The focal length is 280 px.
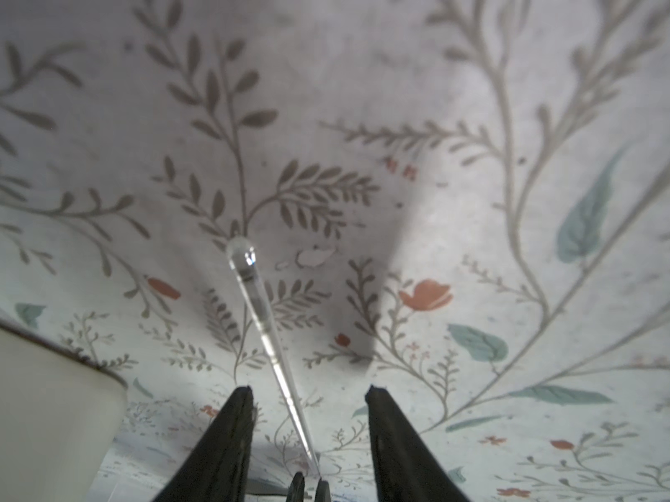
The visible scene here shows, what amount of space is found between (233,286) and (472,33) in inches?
3.00

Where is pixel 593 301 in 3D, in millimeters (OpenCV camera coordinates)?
(61, 11, 73)

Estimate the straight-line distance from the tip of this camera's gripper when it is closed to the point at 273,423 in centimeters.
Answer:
7.9

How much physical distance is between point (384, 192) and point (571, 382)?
0.298 feet

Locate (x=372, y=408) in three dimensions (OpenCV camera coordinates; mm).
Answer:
(12, 48, 94)

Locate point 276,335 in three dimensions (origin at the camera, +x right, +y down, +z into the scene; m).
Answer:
(-0.021, 0.028, 0.097)

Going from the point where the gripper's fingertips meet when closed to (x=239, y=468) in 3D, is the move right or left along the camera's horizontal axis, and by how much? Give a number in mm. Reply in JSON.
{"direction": "left", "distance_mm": 19}

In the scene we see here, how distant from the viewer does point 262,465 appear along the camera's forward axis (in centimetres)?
22.3

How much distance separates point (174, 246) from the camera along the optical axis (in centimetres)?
7.4

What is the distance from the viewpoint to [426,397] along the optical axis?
115 mm

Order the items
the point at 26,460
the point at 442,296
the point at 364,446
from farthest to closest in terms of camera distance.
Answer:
1. the point at 364,446
2. the point at 26,460
3. the point at 442,296

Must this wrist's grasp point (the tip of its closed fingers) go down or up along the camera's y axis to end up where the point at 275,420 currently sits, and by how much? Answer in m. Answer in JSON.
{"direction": "down", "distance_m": 0.038}

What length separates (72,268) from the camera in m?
0.085

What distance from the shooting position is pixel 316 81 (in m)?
0.046

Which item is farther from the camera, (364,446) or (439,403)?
(364,446)

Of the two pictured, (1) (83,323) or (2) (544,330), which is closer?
(2) (544,330)

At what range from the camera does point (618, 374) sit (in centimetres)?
9.1

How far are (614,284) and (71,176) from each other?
0.422ft

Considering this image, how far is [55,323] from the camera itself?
4.35 inches

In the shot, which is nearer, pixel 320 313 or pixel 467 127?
pixel 467 127

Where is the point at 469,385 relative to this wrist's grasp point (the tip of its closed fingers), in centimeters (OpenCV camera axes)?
(5.6, -0.4, 1.0)

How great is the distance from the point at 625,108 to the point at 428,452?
7.2 cm

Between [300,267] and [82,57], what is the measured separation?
0.059m

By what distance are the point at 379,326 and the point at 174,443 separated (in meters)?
0.224

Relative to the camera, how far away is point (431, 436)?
0.460ft

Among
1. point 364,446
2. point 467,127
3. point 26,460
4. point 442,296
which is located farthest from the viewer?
point 364,446

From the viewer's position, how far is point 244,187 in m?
0.060
